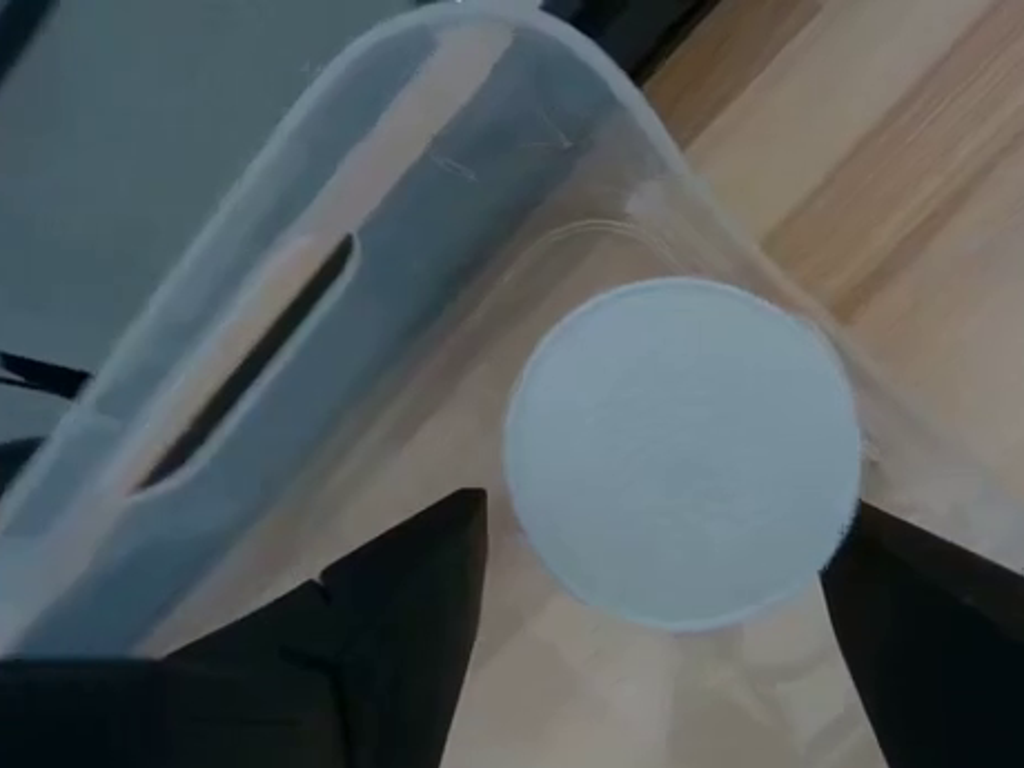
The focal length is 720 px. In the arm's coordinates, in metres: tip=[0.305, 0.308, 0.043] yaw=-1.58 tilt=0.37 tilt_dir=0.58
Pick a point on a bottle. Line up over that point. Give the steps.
Bottle: pixel (677, 453)
Going straight down, the gripper lands at: (666, 533)
Gap right in the image: about 0.005 m
Gap up in the image: about 0.016 m
Image right, in the arm's axes = (cos(yaw), sin(yaw)) = (cos(-1.58), sin(-1.58)) = (-0.009, -1.000)
Image up, in the arm's axes = (-sin(yaw), cos(yaw)) = (1.000, -0.009)
Move = gap right * image right + gap up * image up = 0.005 * (-0.009, -1.000) + 0.016 * (1.000, -0.009) = (0.016, -0.005) m
Target = tip + move = (0.305, 0.308) + (0.016, -0.005) = (0.321, 0.303) m
Length of the move = sqrt(0.016^2 + (-0.005)^2) = 0.017 m
Lined up already (within 0.02 m)? 0.017 < 0.02, so yes
